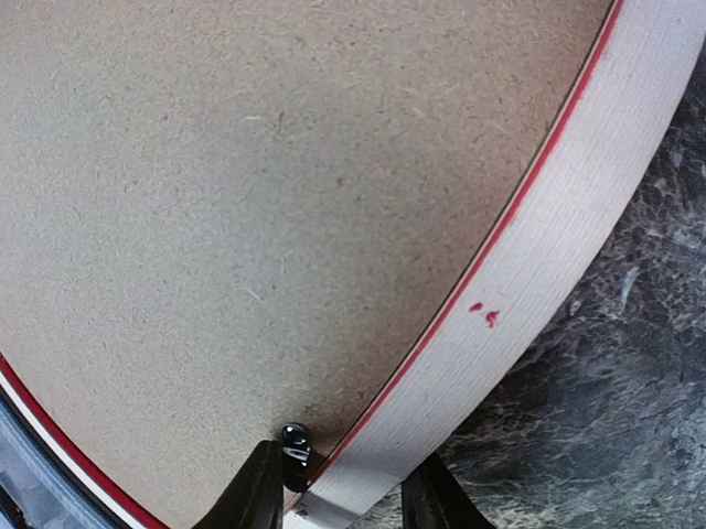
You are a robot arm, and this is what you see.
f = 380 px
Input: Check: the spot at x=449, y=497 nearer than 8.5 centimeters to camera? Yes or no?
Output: yes
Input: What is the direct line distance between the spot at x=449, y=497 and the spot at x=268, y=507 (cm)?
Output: 4.3 centimeters
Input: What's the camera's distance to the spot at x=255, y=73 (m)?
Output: 0.079 meters
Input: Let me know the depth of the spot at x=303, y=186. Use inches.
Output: 3.2 inches
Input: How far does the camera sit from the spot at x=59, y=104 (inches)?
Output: 3.9 inches
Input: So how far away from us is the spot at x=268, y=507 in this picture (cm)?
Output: 7.7 centimeters
